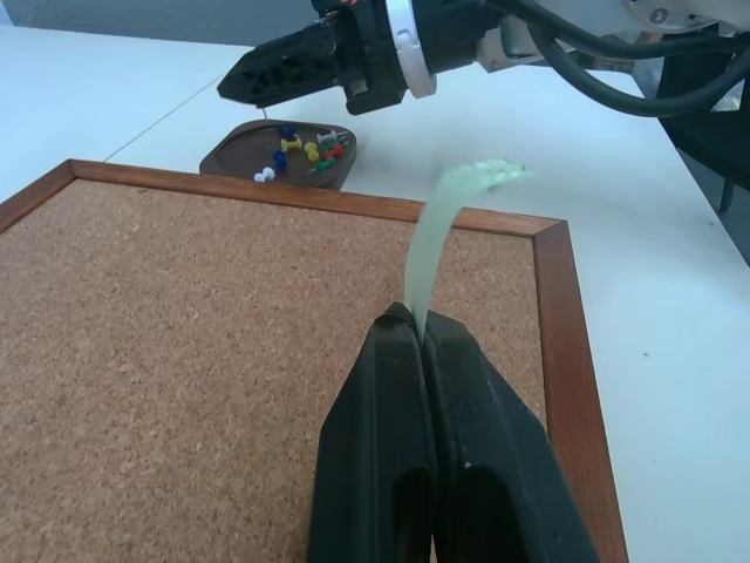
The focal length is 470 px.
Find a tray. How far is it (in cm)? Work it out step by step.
Location: (234, 161)
Edges: (217, 145), (354, 159)
Size in the image = √((354 − 217)² + (159 − 145)²) = 138 px
Actual size ≈ 9.1 cm
Distance from the camera = focal length × actual size ÷ size in the image = 470 × 9.1 ÷ 138 = 31.0 cm
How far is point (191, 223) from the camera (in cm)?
23.3
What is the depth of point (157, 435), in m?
0.145
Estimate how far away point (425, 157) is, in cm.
32.2
